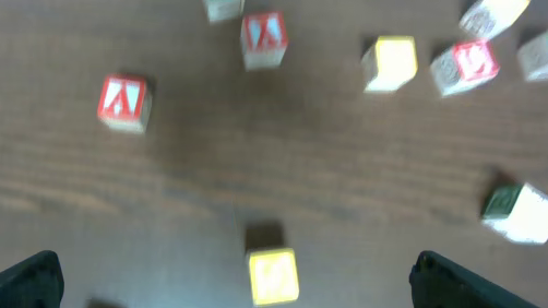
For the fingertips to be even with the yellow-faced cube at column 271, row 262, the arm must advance 4.3in.
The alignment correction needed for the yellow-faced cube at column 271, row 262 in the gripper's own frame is 1.0in right and 4.0in down.
